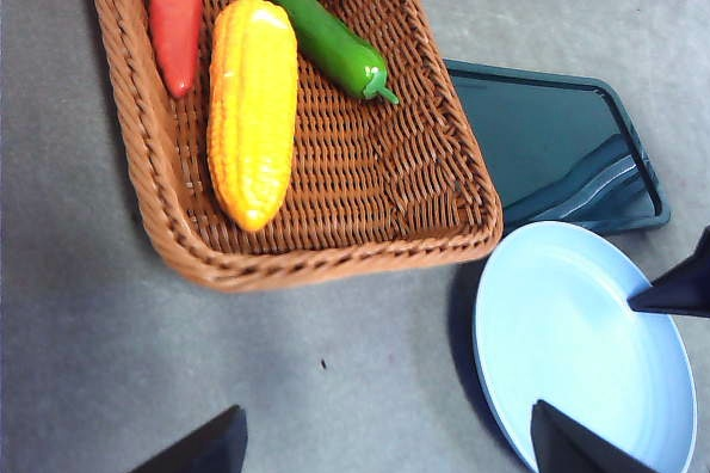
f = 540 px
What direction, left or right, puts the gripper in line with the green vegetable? left
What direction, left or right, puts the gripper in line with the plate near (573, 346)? right
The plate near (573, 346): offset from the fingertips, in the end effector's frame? right by 0.133 m; down by 0.110 m; forward by 0.255 m
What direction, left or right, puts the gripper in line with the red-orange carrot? left
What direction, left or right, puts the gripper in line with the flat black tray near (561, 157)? right
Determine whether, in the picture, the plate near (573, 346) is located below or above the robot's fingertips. above
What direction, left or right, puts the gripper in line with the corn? left
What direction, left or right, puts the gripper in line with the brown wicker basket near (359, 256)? left
